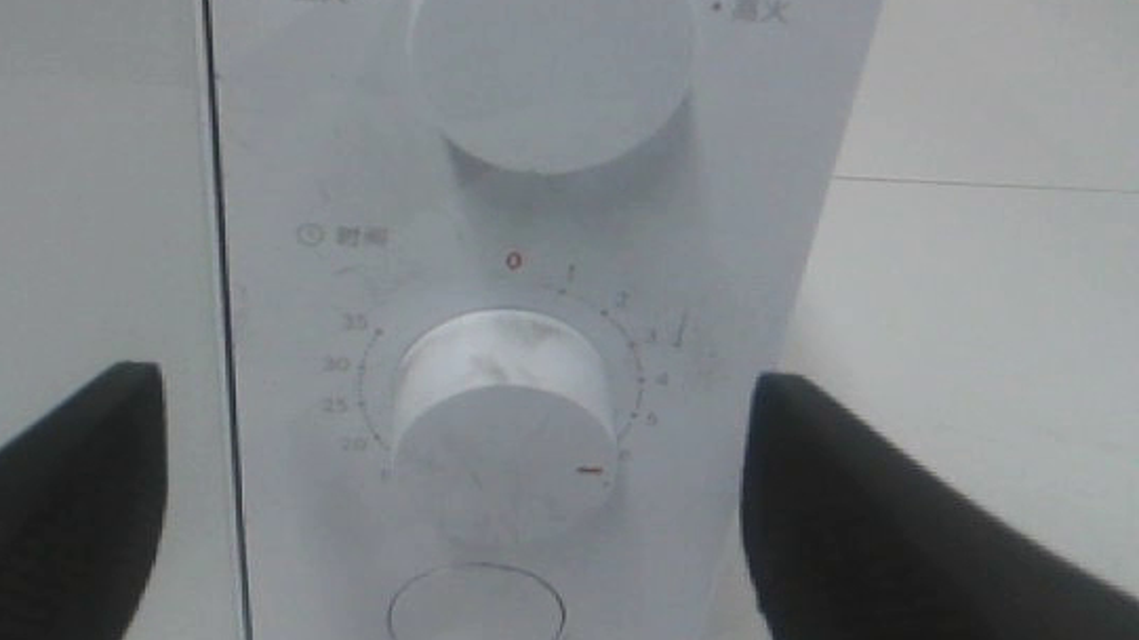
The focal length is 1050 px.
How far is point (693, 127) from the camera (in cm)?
15.6
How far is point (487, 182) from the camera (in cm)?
16.0
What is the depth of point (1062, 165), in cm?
47.7
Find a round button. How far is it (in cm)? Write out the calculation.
Location: (478, 624)
Endpoints: (388, 617), (562, 623)
Apparent size = √((562 − 388)² + (623 − 617)²) = 174 px
True size ≈ 3.5 cm
Distance from the camera = focal length × true size / apparent size = 1050 × 3.5 / 174 = 21.1 cm
